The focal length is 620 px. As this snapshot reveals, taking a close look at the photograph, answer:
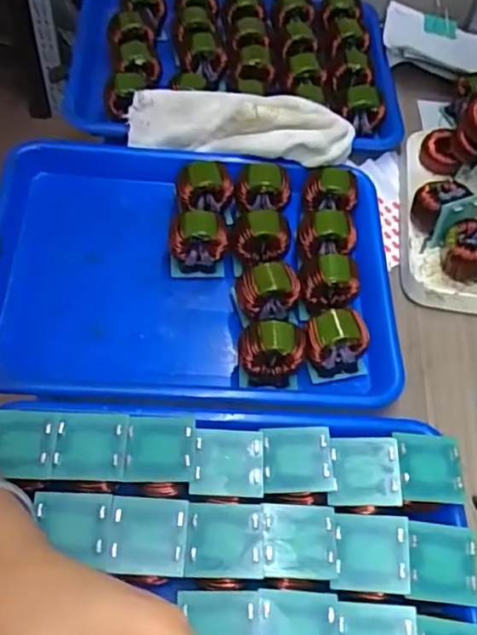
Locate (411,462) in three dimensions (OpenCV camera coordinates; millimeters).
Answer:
(114, 95, 408)

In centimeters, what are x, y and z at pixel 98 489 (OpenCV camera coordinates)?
(-8.8, 10.8, 38.5)

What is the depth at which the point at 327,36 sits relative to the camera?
698mm

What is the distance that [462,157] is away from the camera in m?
0.574

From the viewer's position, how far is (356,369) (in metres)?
0.489

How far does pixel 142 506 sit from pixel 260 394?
0.121m

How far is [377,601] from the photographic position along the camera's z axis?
0.362 meters

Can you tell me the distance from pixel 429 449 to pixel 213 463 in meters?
0.146

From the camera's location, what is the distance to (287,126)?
570 mm

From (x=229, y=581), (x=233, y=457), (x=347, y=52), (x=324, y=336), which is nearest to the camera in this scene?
(x=229, y=581)

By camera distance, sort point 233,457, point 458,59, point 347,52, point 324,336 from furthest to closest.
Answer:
1. point 458,59
2. point 347,52
3. point 324,336
4. point 233,457

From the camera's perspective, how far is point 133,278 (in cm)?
54.0

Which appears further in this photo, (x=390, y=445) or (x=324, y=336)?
(x=324, y=336)

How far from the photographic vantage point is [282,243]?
524 millimetres

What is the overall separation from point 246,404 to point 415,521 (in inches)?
5.42

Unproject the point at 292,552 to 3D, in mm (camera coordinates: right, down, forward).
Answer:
(32, 142, 372)

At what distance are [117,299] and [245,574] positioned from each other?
0.844 ft

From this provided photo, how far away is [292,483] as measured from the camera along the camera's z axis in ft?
1.301

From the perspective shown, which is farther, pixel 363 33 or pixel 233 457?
pixel 363 33

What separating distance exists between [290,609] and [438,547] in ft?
0.329

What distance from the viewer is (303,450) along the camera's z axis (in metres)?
0.409

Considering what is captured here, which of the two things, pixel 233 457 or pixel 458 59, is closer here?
pixel 233 457
